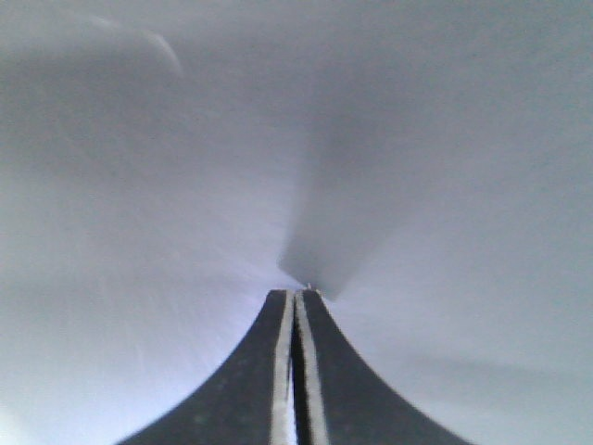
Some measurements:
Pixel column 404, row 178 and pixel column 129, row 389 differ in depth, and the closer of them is pixel column 404, row 178.
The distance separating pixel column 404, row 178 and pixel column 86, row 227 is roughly 0.084 meters.
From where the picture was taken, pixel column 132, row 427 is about 0.173 meters away.
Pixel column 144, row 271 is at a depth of 0.129 meters.
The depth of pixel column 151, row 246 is 0.124 meters.
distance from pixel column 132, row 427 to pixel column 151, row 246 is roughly 0.090 meters
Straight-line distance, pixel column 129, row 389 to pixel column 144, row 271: 0.054 meters.
